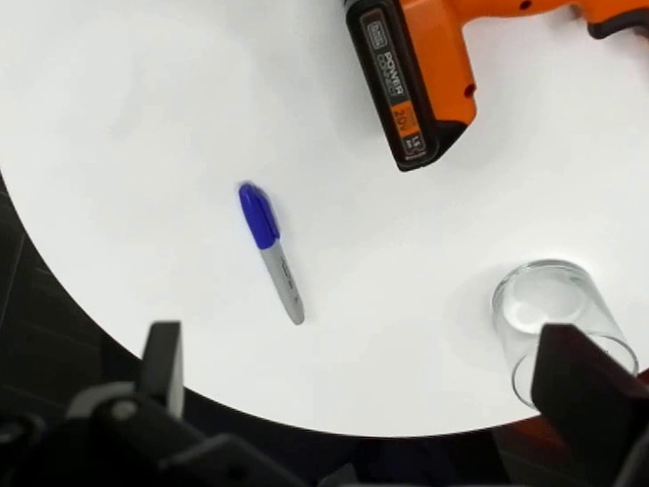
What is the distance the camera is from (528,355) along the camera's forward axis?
51.3 cm

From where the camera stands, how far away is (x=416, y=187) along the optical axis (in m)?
0.508

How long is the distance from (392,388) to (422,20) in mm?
360

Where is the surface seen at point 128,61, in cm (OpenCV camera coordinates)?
(-13.8, -12.9, 45.4)

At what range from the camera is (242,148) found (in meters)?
0.492

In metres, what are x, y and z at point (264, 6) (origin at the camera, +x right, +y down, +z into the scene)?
(-0.040, -0.155, 0.434)

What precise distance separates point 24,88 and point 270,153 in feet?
0.619

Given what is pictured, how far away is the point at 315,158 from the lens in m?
0.496

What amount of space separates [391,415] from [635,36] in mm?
379

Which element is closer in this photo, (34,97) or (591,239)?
(34,97)

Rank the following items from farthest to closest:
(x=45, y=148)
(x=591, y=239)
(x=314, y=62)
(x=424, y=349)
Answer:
(x=424, y=349), (x=591, y=239), (x=45, y=148), (x=314, y=62)

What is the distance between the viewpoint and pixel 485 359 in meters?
0.600

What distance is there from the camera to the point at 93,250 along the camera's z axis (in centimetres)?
54.4

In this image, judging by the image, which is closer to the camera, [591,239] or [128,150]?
[128,150]

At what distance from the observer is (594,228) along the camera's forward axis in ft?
1.714

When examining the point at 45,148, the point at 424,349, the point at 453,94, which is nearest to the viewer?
the point at 453,94

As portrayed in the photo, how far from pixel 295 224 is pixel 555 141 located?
19.5 centimetres

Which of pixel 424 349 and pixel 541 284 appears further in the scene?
pixel 424 349

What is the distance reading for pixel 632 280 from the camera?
0.548m

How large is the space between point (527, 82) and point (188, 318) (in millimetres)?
334

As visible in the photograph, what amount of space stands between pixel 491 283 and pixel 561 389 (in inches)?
16.11

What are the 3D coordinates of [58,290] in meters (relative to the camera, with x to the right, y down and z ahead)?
(-0.614, 0.109, 1.444)

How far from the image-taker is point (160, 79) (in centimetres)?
46.1
